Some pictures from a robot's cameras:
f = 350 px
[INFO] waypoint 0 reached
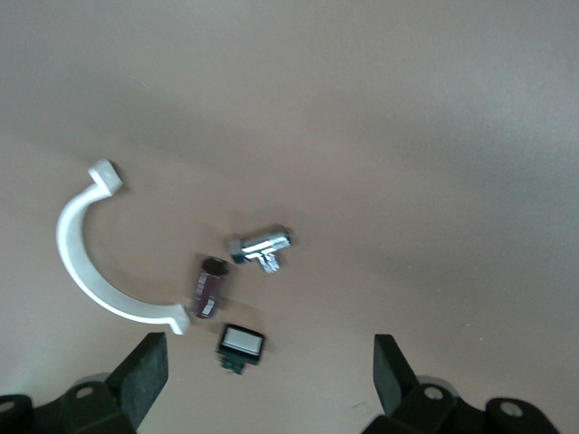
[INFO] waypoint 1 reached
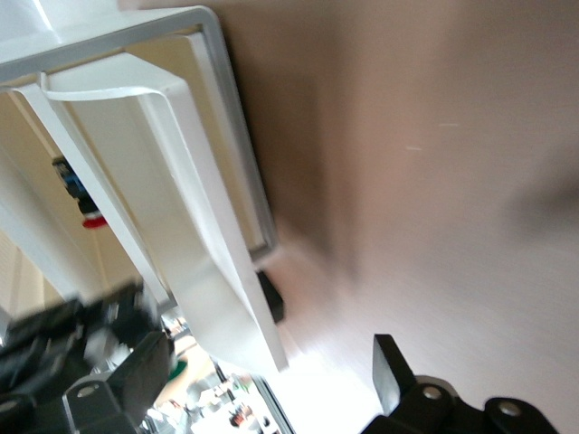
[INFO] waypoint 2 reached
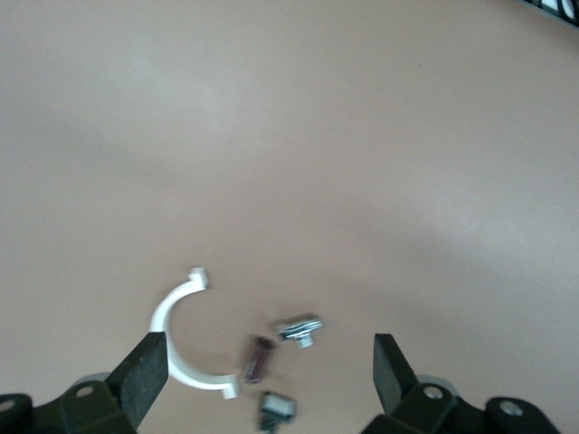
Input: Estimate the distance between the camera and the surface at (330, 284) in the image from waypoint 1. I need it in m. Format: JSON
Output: {"answer_m": 0.358}
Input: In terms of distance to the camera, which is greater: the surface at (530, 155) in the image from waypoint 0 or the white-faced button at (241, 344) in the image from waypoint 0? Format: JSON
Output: {"answer": "white-faced button at (241, 344) in the image from waypoint 0"}
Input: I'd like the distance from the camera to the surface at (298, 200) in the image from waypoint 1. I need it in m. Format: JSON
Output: {"answer_m": 0.334}
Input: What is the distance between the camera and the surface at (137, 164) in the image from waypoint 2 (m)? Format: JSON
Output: {"answer_m": 0.481}
